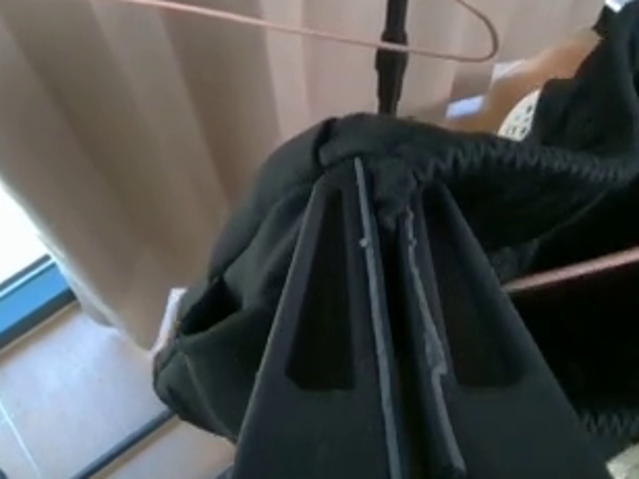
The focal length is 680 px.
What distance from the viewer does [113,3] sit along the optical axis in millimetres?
786

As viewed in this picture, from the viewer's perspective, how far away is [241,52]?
948 mm

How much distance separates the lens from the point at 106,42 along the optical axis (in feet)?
2.62

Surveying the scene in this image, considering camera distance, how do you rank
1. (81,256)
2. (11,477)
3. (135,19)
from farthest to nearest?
1. (11,477)
2. (81,256)
3. (135,19)

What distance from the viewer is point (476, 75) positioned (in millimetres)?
1533

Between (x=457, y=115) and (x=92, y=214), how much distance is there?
36.68 inches

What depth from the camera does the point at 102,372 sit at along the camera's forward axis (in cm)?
137.5

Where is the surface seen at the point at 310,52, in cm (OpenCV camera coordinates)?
(-1.5, -32.2, 114.8)

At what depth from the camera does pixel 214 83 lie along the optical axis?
3.321ft

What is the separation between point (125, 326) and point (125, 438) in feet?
0.77

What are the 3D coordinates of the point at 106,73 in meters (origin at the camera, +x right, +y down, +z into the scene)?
(-0.267, -0.210, 0.844)

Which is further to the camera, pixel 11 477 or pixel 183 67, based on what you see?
pixel 11 477

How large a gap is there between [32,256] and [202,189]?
51.7 cm

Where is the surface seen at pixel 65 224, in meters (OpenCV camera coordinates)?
(-0.362, -0.022, 0.967)

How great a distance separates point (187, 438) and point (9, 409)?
14.52 inches

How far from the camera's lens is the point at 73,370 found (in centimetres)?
138.2

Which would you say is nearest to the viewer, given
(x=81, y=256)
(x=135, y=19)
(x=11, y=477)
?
(x=135, y=19)

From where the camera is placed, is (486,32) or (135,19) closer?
(135,19)

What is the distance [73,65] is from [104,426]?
767 mm

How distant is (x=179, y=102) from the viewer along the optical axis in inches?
39.95

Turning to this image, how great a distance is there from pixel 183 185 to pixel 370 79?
0.40 m

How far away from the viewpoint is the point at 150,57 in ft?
2.93

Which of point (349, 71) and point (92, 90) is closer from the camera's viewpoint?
point (92, 90)
